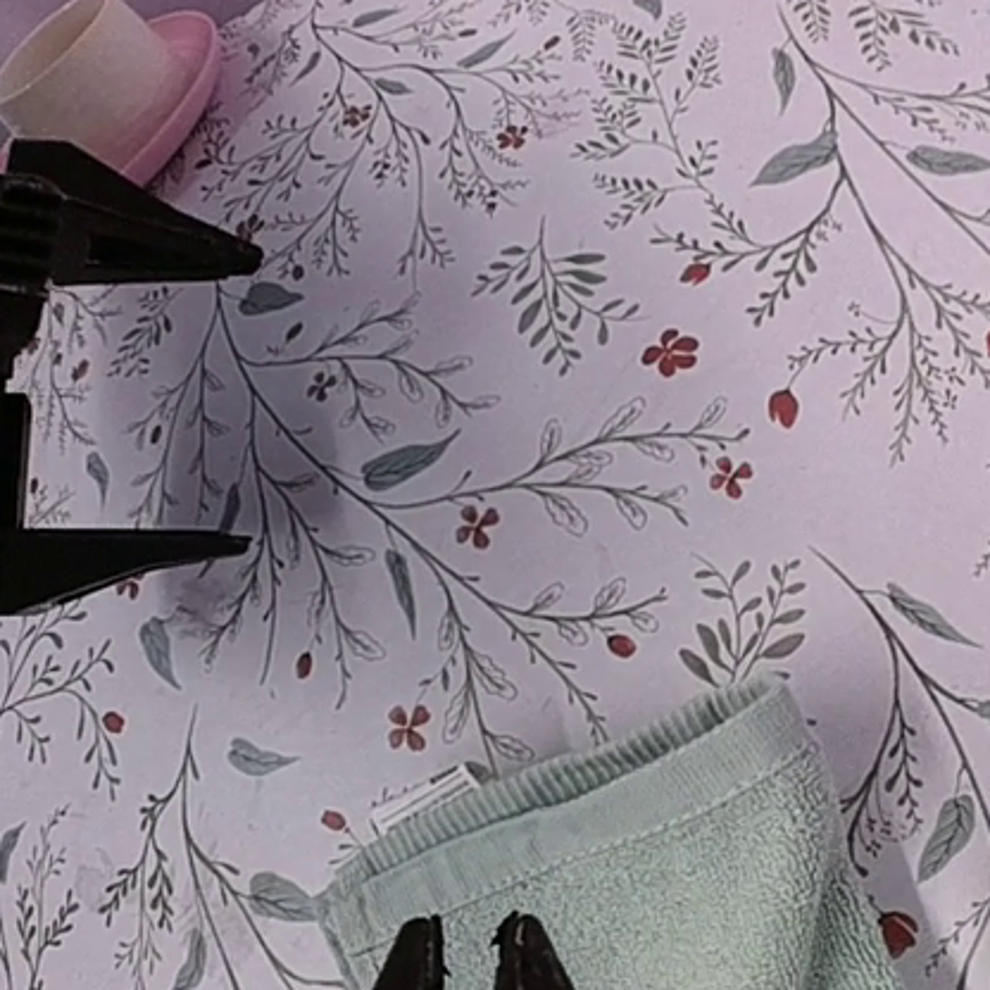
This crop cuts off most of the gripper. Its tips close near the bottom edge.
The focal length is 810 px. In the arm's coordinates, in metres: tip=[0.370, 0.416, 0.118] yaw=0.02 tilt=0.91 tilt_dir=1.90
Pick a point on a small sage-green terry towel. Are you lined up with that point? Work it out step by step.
Small sage-green terry towel: at (674, 853)
Where the gripper would land if lowered vertically: (605, 907)
Offset right in the picture ≈ 0.017 m
Offset up in the picture ≈ 0.012 m
Picture right, in the arm's axes = (cos(yaw), sin(yaw)) = (cos(0.02), sin(0.02)) = (1.000, 0.020)
Picture up, in the arm's axes = (-sin(yaw), cos(yaw)) = (-0.020, 1.000)
Move = offset right * picture right + offset up * picture up = 0.017 * (1.000, 0.020) + 0.012 * (-0.020, 1.000) = (0.017, 0.012) m
New position = tip + move = (0.370, 0.416) + (0.017, 0.012) = (0.387, 0.428) m
Length of the move = sqrt(0.017^2 + 0.012^2) = 0.021 m
Lined up (within 0.02 m)? 0.021 >= 0.02, so no
